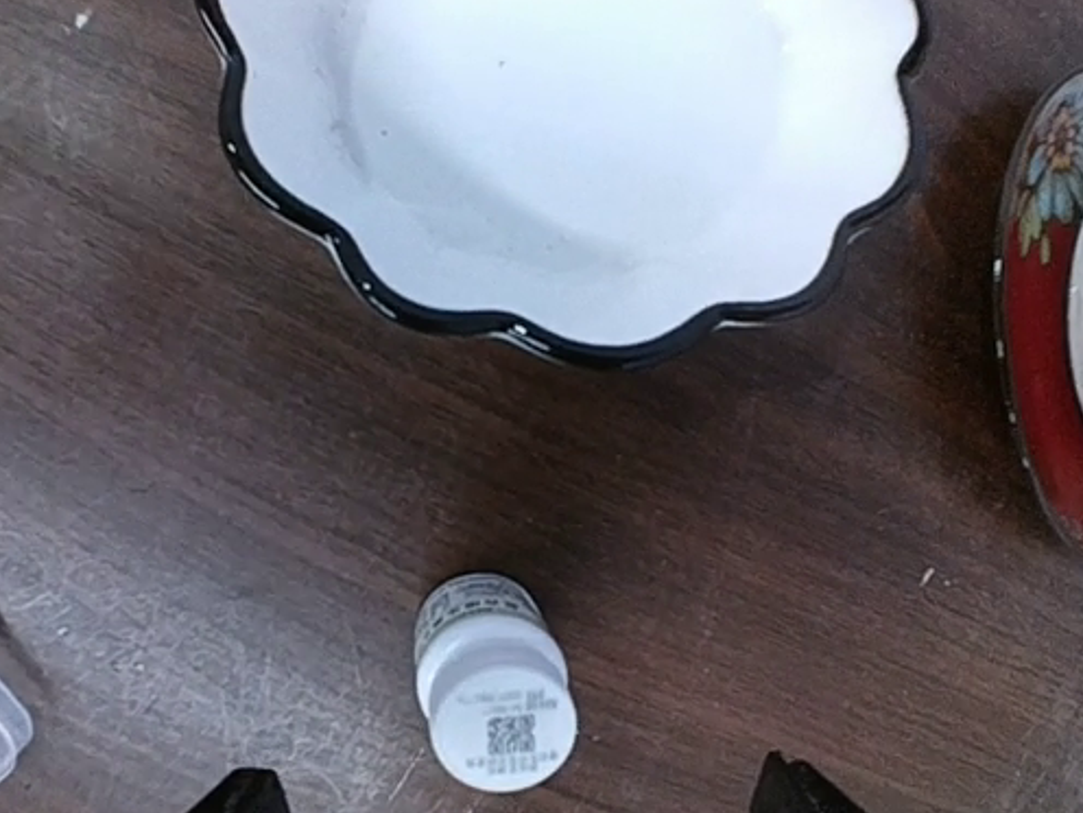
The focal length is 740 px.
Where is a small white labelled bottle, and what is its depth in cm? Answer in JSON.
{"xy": [490, 665], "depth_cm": 12.0}
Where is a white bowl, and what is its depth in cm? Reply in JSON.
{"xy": [577, 125], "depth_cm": 15.1}
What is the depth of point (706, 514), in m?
0.172
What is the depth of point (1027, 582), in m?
0.188
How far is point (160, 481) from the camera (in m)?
0.157
